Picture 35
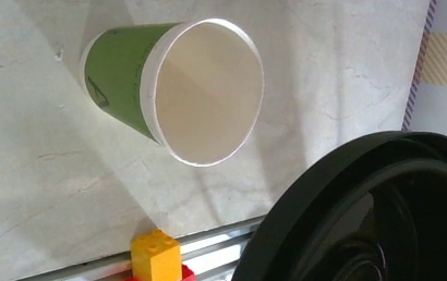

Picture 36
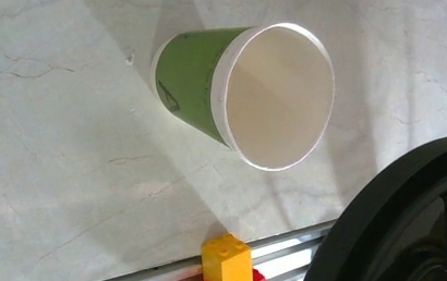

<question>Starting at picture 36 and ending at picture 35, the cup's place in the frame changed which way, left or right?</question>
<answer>Left</answer>
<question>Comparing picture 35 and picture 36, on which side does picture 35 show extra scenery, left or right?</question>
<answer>Right</answer>
